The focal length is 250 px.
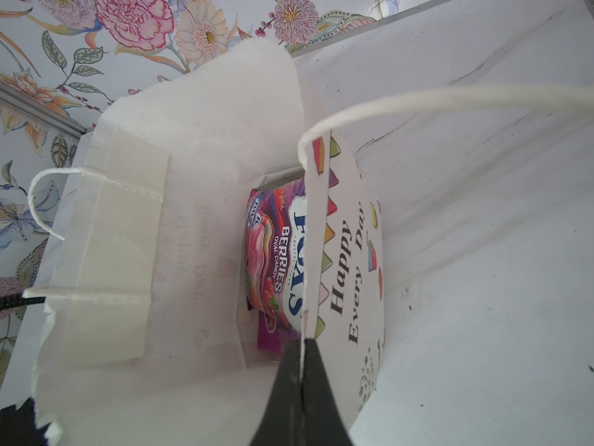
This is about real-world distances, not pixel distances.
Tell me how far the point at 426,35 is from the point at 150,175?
0.45 metres

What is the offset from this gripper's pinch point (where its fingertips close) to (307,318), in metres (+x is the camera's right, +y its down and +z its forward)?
(0.004, -0.012, 0.000)

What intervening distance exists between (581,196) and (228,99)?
1.243 ft

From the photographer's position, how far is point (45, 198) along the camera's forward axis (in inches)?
27.21

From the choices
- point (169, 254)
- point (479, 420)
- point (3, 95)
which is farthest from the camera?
point (3, 95)

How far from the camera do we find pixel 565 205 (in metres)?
0.27

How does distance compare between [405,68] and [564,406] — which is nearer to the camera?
[564,406]

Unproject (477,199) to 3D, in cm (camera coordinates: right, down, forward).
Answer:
(22.4, -2.9, 30.7)

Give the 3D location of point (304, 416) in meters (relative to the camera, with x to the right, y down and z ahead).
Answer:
(0.002, 0.049, 0.069)

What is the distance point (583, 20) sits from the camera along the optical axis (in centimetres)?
31.0

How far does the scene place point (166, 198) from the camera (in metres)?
0.23

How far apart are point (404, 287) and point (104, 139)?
1.118ft

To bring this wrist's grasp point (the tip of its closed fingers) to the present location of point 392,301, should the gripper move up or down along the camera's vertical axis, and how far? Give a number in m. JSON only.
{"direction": "down", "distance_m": 0.046}

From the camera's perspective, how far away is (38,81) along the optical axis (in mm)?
601

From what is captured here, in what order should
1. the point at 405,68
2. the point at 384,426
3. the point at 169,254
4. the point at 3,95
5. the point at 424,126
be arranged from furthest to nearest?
the point at 3,95 → the point at 405,68 → the point at 424,126 → the point at 384,426 → the point at 169,254

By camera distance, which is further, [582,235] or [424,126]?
[424,126]

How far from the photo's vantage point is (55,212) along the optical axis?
0.71 m

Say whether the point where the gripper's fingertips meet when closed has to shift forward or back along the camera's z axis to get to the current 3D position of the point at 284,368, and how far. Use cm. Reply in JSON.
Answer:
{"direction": "back", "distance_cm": 1.8}

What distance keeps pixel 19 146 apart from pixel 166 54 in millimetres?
476

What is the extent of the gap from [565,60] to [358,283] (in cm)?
41.4

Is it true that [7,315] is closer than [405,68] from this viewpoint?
No

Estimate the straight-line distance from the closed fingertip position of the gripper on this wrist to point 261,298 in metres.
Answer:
0.15

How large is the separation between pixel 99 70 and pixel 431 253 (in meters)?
0.78

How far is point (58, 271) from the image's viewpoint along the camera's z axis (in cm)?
17.4

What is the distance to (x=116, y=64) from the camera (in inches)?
22.08

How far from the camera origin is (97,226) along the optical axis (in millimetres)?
192

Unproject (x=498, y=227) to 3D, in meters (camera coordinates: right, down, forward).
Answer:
(0.238, 0.005, 0.291)
